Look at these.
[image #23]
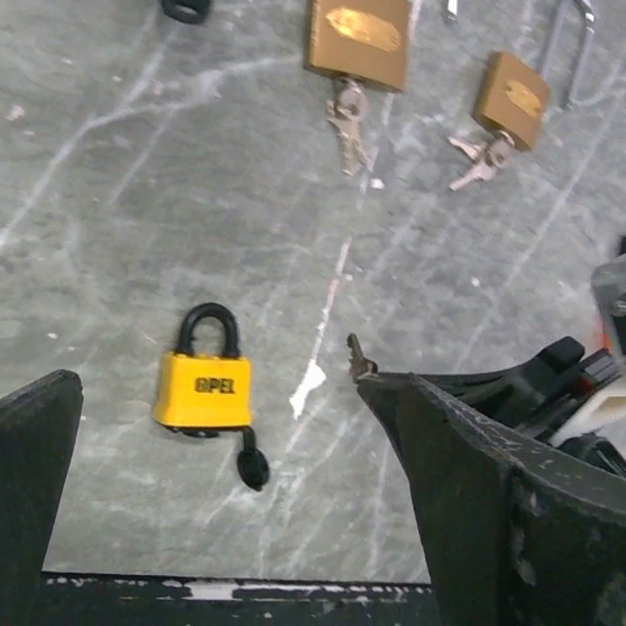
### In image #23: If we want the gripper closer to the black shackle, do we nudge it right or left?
left

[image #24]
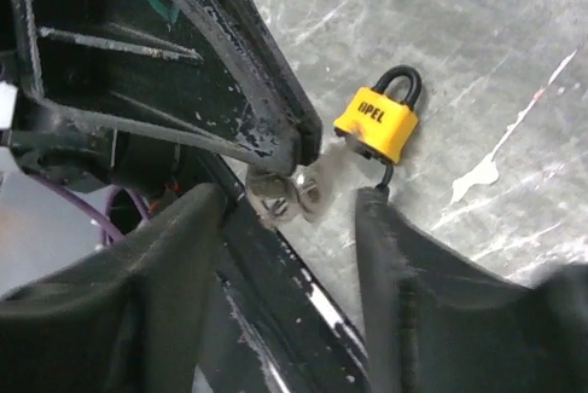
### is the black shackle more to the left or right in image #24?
right

